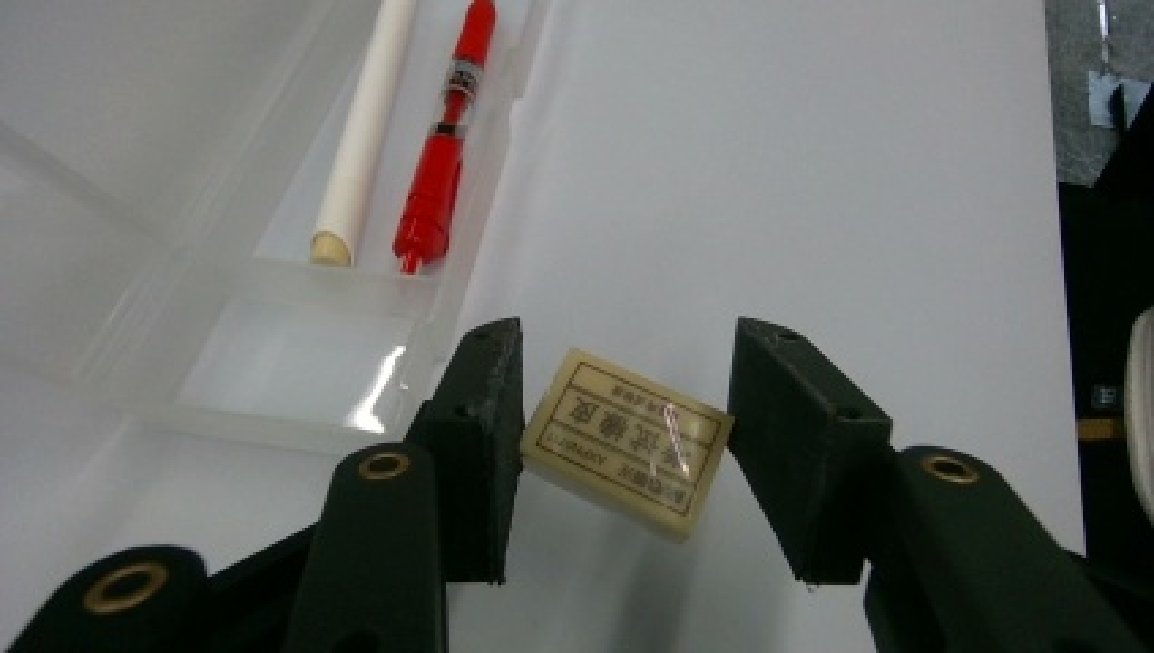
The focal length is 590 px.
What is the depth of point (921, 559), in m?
0.059
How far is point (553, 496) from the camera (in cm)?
14.1
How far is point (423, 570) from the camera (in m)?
0.053
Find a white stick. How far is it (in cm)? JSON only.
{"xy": [357, 153], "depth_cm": 18.6}
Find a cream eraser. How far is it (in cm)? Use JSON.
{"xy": [621, 442], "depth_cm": 9.5}
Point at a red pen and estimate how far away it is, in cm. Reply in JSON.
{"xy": [425, 219], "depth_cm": 16.5}
